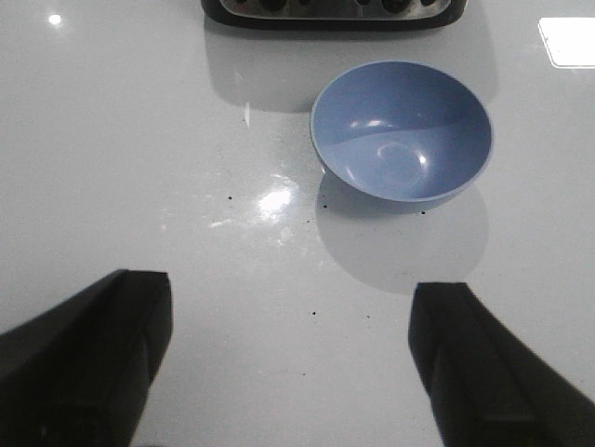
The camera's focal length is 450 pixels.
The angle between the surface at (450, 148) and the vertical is 29°.
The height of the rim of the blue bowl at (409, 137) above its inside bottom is 5cm.
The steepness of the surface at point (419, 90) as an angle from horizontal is 70°.
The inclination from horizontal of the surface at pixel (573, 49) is 0°.
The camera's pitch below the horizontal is 62°.
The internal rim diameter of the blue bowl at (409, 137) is 13cm.
